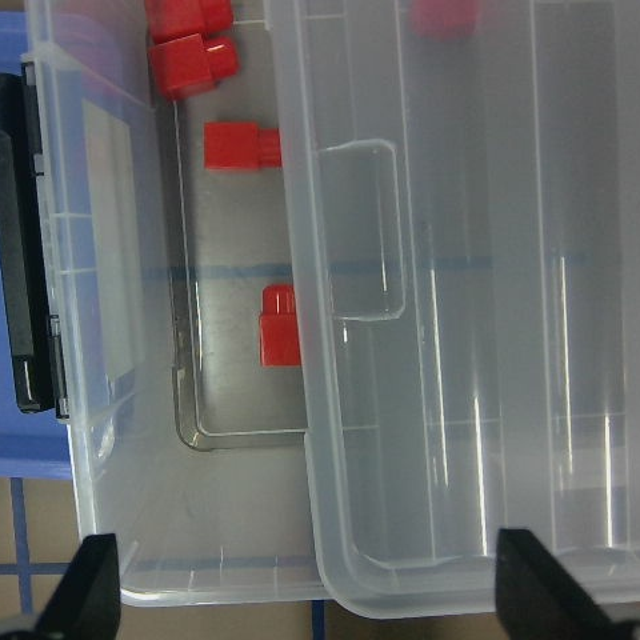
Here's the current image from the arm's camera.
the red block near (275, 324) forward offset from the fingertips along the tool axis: 28 centimetres
